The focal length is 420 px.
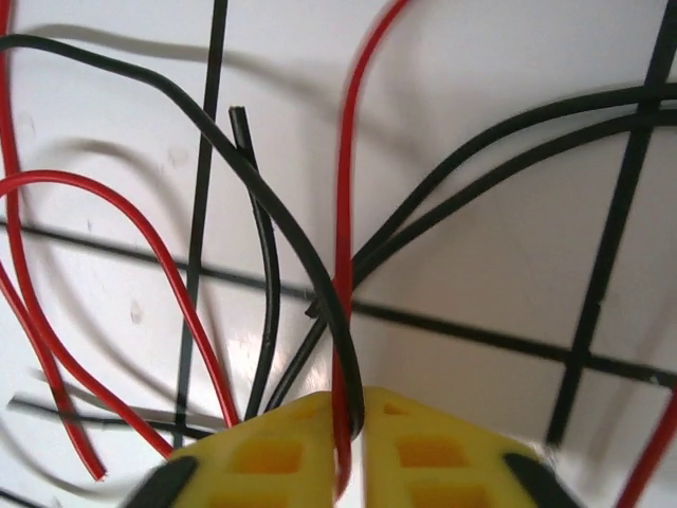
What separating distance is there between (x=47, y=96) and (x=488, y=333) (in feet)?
0.459

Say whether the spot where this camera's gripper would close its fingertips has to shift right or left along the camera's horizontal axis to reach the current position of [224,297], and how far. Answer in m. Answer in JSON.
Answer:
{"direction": "left", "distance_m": 0.034}

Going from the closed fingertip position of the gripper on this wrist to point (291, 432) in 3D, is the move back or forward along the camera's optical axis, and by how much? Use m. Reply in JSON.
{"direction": "back", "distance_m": 0.021}

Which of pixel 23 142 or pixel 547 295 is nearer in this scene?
pixel 547 295

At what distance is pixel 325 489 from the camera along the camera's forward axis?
0.184ft

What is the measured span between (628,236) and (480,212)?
31mm

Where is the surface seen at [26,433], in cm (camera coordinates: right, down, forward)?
(-10.8, 6.1, 14.4)

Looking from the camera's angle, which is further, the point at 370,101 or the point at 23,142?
the point at 23,142

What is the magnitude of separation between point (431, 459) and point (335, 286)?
0.043 meters

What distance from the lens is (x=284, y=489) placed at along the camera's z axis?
5.8 centimetres

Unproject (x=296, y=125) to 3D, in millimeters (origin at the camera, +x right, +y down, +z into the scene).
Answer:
(-10, -33, 104)

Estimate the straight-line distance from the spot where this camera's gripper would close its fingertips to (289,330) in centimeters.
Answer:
2.9

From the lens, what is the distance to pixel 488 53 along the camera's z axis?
0.091 metres

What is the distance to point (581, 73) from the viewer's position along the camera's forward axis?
87 mm

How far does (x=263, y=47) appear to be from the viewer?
103 millimetres

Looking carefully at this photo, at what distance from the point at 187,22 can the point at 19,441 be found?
0.491 feet

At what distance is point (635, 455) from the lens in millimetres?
94

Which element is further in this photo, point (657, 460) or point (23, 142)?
point (23, 142)

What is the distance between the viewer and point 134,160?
117 mm

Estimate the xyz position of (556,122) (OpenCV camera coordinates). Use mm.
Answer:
(47, -29, 89)

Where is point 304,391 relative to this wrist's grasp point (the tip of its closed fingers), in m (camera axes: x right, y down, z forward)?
(-0.011, 0.002, 0.021)

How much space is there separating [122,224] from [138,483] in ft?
0.274

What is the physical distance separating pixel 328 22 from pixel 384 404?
0.087 meters

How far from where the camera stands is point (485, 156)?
94 mm

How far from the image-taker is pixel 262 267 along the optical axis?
11.2cm
